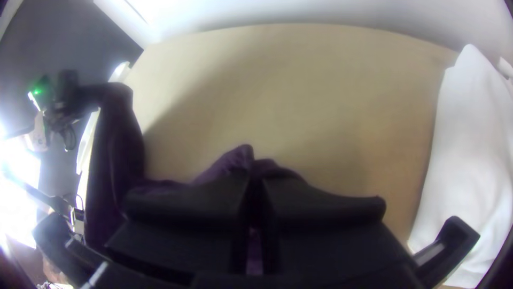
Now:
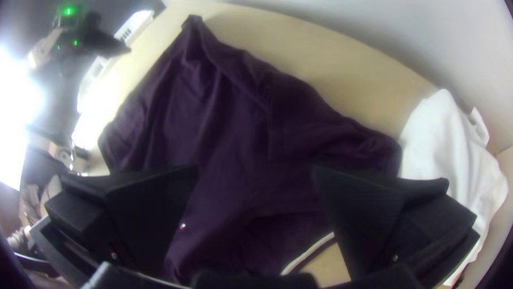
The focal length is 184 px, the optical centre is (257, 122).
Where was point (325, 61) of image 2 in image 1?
[304, 62]
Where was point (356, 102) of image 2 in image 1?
[359, 104]
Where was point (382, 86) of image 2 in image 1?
[389, 70]
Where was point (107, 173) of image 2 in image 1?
hidden
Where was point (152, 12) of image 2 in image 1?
[126, 63]
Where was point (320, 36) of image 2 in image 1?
[292, 33]
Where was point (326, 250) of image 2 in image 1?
out of view
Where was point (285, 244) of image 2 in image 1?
out of view
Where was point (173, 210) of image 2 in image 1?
on the gripper
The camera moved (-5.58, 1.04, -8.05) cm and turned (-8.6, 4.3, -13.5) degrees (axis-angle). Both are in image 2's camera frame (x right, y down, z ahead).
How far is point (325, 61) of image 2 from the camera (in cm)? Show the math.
In image 1: (304, 62)
Lens distortion: too large to triangulate
Depth by eye ≈ 30.3 cm
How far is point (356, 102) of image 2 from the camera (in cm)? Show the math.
In image 1: (359, 104)
Lens distortion: too large to triangulate
Depth by eye ≈ 26.0 cm
